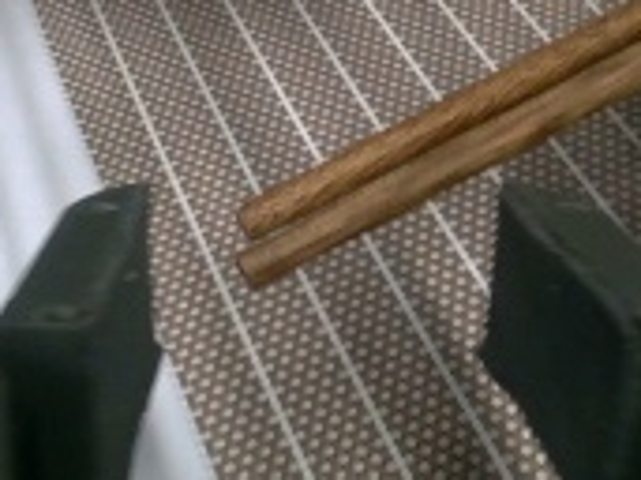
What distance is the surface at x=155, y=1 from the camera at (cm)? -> Depth: 16.9 centimeters.
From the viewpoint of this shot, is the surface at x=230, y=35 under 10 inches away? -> yes
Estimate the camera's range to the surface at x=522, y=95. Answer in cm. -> The surface at x=522, y=95 sits about 10.6 centimeters away.
